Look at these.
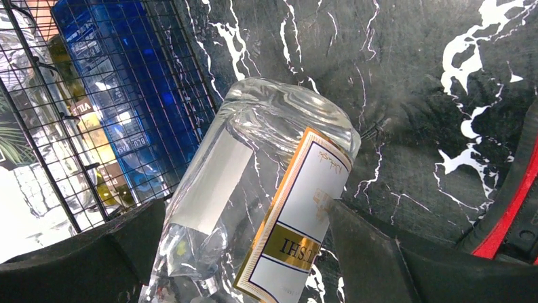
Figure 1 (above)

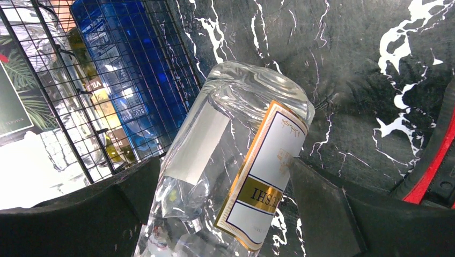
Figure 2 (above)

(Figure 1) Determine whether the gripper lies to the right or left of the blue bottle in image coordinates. right
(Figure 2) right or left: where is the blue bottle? left
